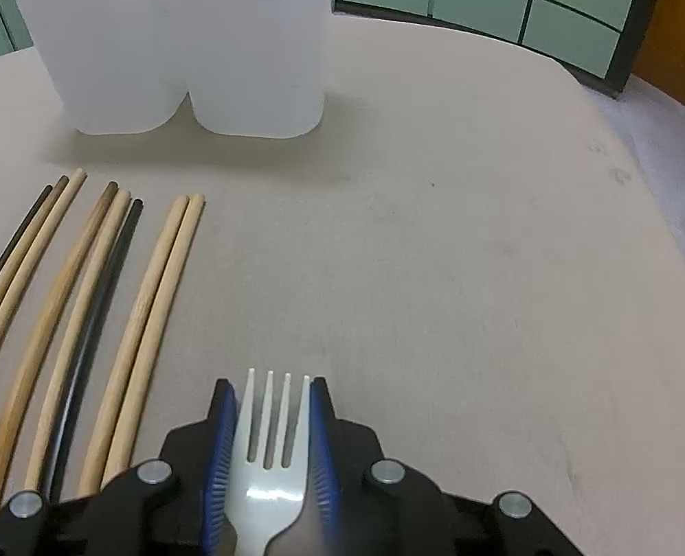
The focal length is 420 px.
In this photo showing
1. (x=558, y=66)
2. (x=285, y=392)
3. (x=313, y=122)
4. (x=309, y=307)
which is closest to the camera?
(x=285, y=392)

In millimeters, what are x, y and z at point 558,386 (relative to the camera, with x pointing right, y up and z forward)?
(79, -37, 134)

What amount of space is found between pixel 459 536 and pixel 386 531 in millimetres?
15

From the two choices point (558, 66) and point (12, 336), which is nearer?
point (12, 336)

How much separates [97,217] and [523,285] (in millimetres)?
179

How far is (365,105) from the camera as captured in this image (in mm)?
215

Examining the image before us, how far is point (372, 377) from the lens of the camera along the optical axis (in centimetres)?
13.2

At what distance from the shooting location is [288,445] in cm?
11.6

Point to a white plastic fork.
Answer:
(270,460)

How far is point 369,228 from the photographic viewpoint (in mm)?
166

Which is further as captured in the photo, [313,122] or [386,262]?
[313,122]

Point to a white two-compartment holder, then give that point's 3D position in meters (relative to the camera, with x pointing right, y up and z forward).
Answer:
(186, 21), at (-0.061, 0.110, 0.146)

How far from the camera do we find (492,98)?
0.766 feet

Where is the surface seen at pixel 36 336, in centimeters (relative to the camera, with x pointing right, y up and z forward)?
(-11.0, -2.1, 12.3)

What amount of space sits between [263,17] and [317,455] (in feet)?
0.50

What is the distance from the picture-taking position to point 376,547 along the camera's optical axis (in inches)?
2.51

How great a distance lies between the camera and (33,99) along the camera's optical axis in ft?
0.71

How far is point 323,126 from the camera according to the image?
0.20 metres

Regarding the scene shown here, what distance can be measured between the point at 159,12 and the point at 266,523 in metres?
0.20
